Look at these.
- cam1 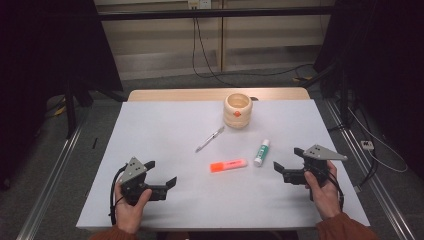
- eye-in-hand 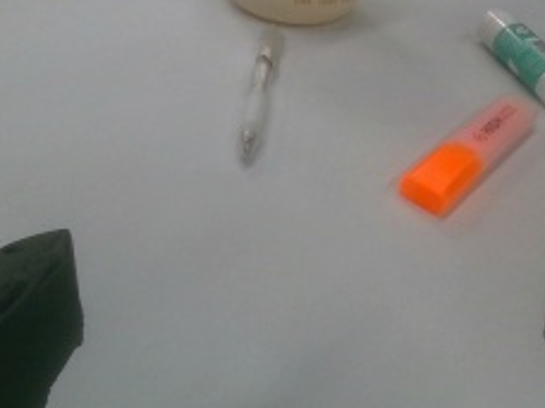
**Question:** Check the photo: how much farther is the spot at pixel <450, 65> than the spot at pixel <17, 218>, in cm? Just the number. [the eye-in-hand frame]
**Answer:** 14.8

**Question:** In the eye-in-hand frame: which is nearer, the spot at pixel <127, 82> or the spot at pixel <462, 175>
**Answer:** spot at pixel <462, 175>

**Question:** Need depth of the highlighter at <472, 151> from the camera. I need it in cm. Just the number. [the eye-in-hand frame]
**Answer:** 25.4

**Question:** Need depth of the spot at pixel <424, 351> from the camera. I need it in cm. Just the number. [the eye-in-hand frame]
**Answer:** 18.1

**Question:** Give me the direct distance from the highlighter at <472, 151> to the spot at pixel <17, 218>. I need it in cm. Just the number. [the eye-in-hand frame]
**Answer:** 20.8

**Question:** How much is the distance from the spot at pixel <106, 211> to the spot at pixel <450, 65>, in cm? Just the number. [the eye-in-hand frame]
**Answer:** 25.4

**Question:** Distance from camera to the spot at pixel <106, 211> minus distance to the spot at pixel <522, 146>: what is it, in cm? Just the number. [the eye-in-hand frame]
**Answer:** -7.4

